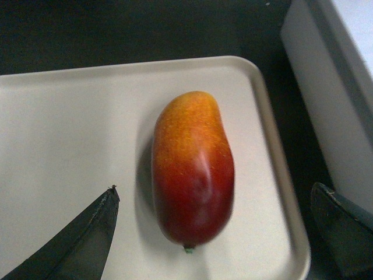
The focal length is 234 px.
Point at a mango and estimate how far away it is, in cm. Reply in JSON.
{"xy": [192, 169], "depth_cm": 14.2}
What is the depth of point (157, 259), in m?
0.174
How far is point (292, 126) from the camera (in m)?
0.218
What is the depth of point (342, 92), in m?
0.161
